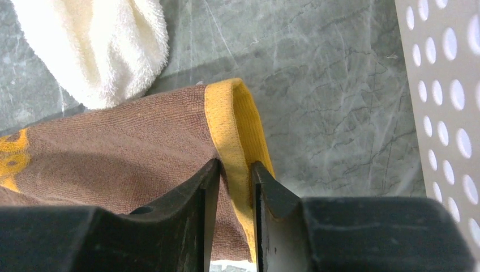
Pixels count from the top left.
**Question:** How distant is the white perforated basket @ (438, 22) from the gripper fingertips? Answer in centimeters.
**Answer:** 11.3

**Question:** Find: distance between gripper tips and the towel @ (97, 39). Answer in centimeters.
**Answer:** 10.2

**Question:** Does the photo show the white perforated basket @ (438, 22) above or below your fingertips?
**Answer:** above

